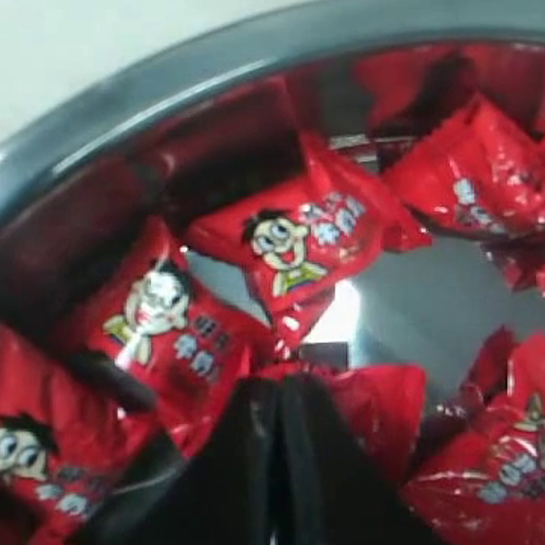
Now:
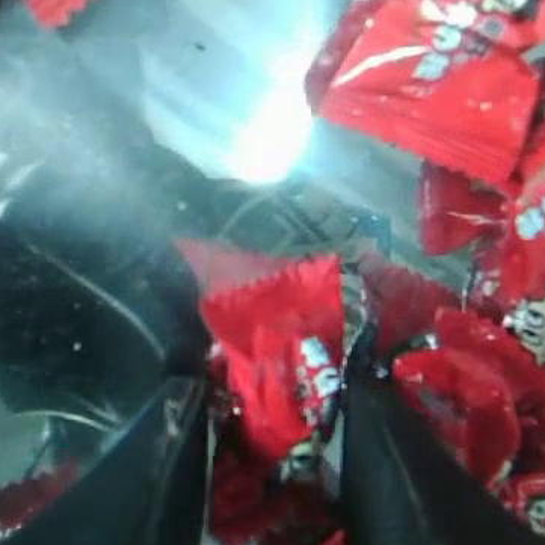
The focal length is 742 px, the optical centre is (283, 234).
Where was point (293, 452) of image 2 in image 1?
out of view
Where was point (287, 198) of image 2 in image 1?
hidden
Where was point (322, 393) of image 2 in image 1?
out of view
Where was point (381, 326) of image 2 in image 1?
out of view
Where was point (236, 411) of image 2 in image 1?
out of view
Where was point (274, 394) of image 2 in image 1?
out of view
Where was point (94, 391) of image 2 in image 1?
out of view
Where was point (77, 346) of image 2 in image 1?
out of view
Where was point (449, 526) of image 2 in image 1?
on the gripper
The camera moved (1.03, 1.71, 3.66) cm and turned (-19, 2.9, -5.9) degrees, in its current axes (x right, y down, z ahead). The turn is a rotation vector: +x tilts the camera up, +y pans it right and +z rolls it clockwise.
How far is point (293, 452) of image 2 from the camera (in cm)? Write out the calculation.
Same point in image 1: out of view, so can't triangulate
Depth by eye: about 10.7 cm
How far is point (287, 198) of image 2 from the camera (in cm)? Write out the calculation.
Same point in image 1: hidden, so can't triangulate
Depth by eye: about 12.5 cm
